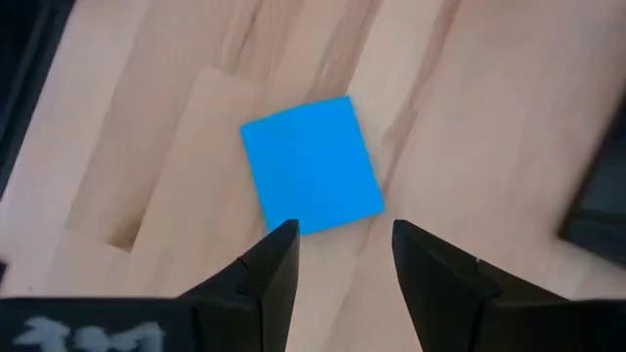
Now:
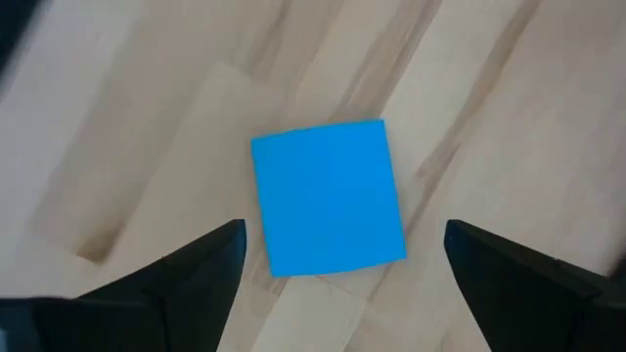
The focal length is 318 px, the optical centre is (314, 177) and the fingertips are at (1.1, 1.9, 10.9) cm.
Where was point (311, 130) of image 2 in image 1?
[290, 112]
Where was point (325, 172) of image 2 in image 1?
[305, 145]
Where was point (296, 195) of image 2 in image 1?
[283, 168]
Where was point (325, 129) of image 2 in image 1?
[300, 109]
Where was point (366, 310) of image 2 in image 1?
[357, 263]
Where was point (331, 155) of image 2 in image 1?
[308, 131]
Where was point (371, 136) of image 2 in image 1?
[341, 112]
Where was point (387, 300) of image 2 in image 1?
[373, 252]
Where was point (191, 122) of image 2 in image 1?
[188, 120]
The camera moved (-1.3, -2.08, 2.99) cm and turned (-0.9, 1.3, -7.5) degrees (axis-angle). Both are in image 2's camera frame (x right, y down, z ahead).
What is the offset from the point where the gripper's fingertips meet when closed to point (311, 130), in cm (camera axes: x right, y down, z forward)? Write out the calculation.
Match in image 1: (290, 112)
Lens distortion: small
Without the rotation = (290, 112) rotated by (0.9, -1.3, 7.5) degrees = (292, 104)
Disparity in y = 104 - 130 = -26 px
Pixels from centre = 104 - 177 = -73 px
Depth = (focal length * move down - pixels from centre * move ahead) / disparity = (318 * (-2.08) - (-73) * 2.99) / (-26) = (-661.44 - (-218.27)) / (-26) = -443.17 / (-26) = 17.0 cm
Right of the camera = (x - centre x) * depth / focal length = (311 - 314) * 17.0 / 318 = -0.2 cm
Down from the camera = (y - centre y) * depth / focal length = (130 - 177) * 17.0 / 318 = -2.5 cm
From the fingertips = (right, down, depth) - fingertips = (-0.2, -2.5, 17.0) - (1.1, 1.9, 10.9) = (-1.3, -4.4, 6.1) cm
Is that point where the fingertips would close? no
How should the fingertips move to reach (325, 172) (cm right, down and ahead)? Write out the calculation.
Match in image 1: (305, 145)
Lens distortion: small
Without the rotation = (305, 145) rotated by (0.9, -1.3, 7.5) degrees = (302, 139)
Disparity in y = 139 - 172 = -33 px
Pixels from centre = 139 - 177 = -38 px
Depth = (focal length * move down - pixels from centre * move ahead) / disparity = (318 * (-2.08) - (-38) * 2.99) / (-33) = (-661.44 - (-113.62)) / (-33) = -547.82 / (-33) = 16.6 cm
Right of the camera = (x - centre x) * depth / focal length = (325 - 314) * 16.6 / 318 = 0.6 cm
Down from the camera = (y - centre y) * depth / focal length = (172 - 177) * 16.6 / 318 = -0.3 cm
From the fingertips = (right, down, depth) - fingertips = (0.6, -0.3, 16.6) - (1.1, 1.9, 10.9) = (-0.5, -2.2, 5.7) cm
Is that point where the fingertips would close? no
